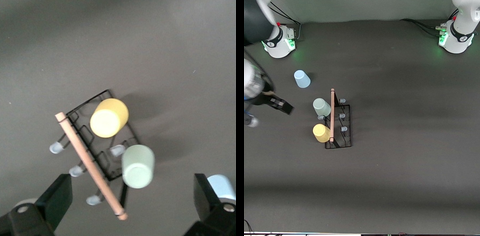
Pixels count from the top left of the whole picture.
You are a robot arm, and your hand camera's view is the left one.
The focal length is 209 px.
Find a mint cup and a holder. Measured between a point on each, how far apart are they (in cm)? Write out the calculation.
Mint cup: pixel (138, 166), depth ≈ 41.9 cm
Holder: pixel (98, 145), depth ≈ 57.7 cm
Difference in the image plane ≈ 11.5 cm
Depth difference = 57.7 - 41.9 = 15.8 cm
Total distance = sqrt(difference in the image plane^2 + depth difference^2) = sqrt(11.5^2 + 15.8^2) = 19.5 cm
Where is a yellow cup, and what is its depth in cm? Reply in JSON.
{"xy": [108, 118], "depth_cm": 40.6}
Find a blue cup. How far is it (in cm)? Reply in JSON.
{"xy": [221, 187], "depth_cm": 54.3}
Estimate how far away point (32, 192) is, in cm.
60.9
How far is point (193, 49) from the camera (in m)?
0.52
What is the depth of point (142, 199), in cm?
61.3
